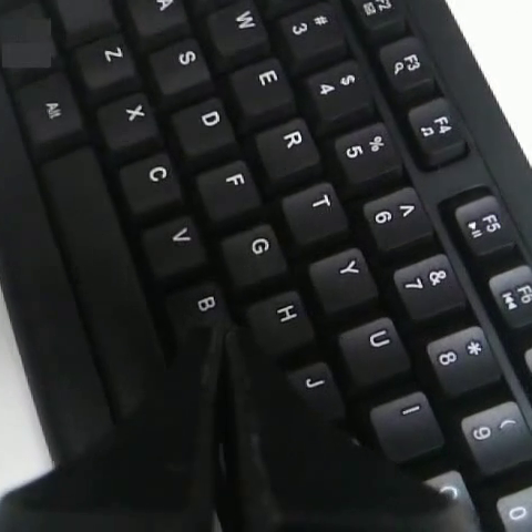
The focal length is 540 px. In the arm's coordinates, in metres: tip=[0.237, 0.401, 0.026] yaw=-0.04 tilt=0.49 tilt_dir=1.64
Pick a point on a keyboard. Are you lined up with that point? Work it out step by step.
Keyboard: pixel (302, 172)
Spot straight below the gripper: (224, 387)
Gap right in the picture ≈ 0.019 m
Gap up in the picture ≈ 0.056 m
Picture right, in the arm's axes = (cos(yaw), sin(yaw)) = (cos(-0.04), sin(-0.04)) = (0.999, -0.040)
Picture up, in the arm's axes = (-sin(yaw), cos(yaw)) = (0.040, 0.999)
Move = gap right × picture right + gap up × picture up = 0.019 × (0.999, -0.040) + 0.056 × (0.040, 0.999) = (0.021, 0.055) m
Goal = tip + move = (0.237, 0.401) + (0.021, 0.055) = (0.258, 0.456) m
Distance to move = √(0.021² + 0.055²) = 0.059 m
Lined up (within 0.02 m)? 0.059 ≥ 0.02, so no
